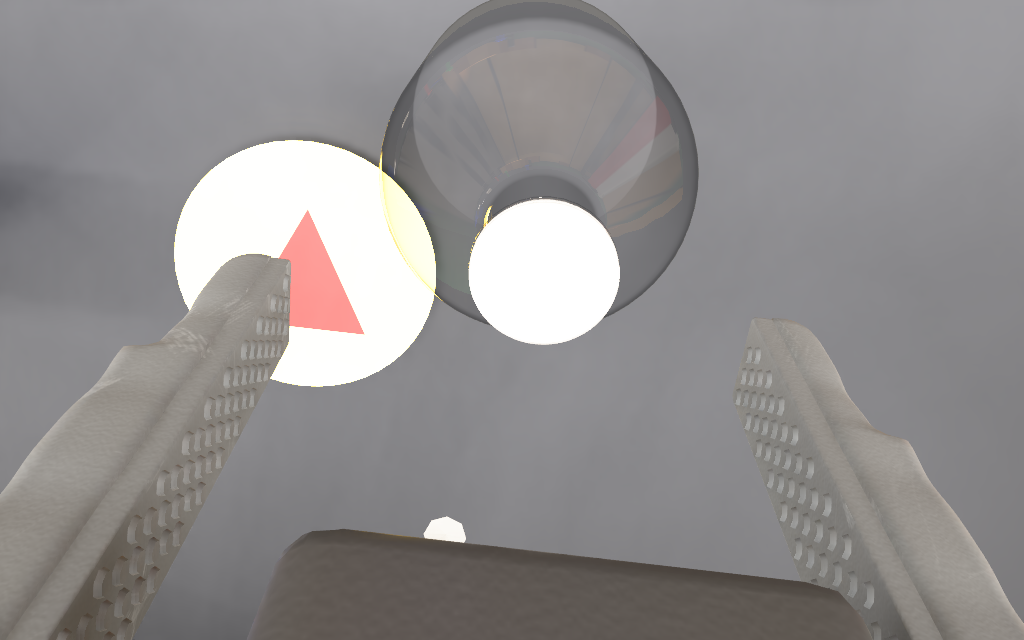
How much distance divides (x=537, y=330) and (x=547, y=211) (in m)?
0.027

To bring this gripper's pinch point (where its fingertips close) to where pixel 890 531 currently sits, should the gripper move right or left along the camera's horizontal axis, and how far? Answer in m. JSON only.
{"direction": "right", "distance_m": 0.043}

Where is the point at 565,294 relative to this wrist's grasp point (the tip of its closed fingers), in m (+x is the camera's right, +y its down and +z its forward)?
(0.010, -0.007, 0.031)

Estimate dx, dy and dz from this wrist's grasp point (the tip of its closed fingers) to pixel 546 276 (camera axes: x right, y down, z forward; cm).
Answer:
(0.6, -1.1, 2.9)

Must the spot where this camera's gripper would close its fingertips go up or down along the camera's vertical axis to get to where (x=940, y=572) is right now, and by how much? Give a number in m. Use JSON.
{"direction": "down", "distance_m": 0.026}

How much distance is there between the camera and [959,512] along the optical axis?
422 millimetres

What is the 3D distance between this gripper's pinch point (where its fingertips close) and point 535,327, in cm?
3.4

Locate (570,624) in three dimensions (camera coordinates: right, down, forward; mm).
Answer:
(3, 15, 45)

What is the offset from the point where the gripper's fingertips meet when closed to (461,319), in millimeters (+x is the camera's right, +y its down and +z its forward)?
(-22, -2, 218)

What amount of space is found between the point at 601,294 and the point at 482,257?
0.026 m

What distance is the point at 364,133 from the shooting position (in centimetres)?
35.7

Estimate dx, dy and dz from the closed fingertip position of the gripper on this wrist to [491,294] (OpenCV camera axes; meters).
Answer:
(-0.005, -0.007, 0.031)

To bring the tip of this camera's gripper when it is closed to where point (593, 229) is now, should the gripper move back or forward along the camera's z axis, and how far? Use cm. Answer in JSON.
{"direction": "forward", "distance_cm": 2.5}

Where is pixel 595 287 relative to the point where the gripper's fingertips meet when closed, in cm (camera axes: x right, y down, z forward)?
(1.7, -0.9, 3.0)

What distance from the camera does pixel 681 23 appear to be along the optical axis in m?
0.340

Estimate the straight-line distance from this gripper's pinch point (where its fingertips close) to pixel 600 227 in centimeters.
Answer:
3.7

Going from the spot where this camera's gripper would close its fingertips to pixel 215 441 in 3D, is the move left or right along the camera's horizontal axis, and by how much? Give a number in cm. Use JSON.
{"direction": "left", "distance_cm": 4.1}

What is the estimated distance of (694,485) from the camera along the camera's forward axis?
0.417 metres

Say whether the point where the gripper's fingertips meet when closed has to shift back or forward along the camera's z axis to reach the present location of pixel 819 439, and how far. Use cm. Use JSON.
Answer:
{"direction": "back", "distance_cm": 3.9}

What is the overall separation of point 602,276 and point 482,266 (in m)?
0.025
